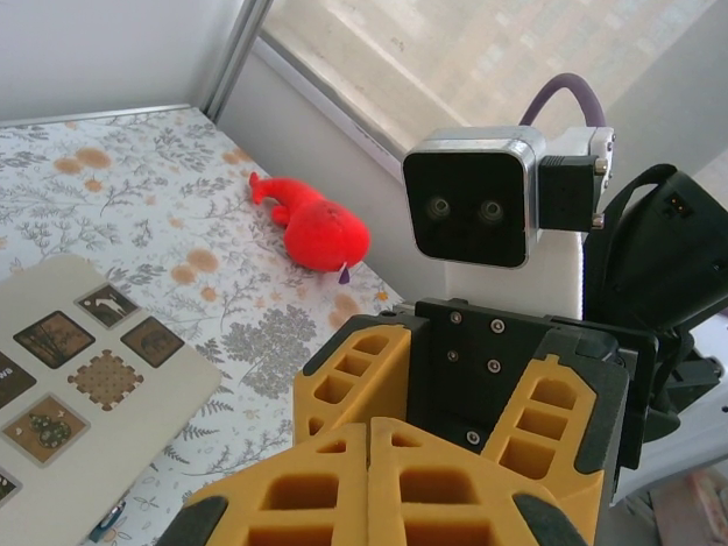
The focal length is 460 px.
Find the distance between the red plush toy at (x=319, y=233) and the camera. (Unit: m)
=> I'd say 0.650 meters.
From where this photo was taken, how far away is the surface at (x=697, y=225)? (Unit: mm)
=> Maybe 186 millimeters.
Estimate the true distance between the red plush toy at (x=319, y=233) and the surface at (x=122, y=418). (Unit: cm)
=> Somewhere around 37.6 centimeters.
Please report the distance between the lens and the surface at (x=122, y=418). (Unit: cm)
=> The camera is 33.0 centimeters from the surface at (x=122, y=418).
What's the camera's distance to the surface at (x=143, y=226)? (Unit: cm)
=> Roughly 57.4 centimeters from the viewpoint.
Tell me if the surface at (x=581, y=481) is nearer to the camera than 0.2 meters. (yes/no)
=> yes
